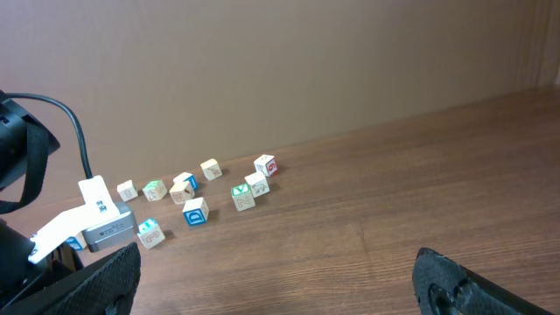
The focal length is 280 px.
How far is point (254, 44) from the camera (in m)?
0.54
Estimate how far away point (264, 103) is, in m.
0.60
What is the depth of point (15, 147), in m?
0.21
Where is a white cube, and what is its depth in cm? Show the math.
Location: (150, 233)
Endpoints: (143, 222), (156, 243)
Apparent span = √((156 − 143)² + (243 − 222)²) = 25 px
Physical span ≈ 3.9 cm
Depth = focal length × physical span / apparent span = 280 × 3.9 / 25 = 43.7 cm
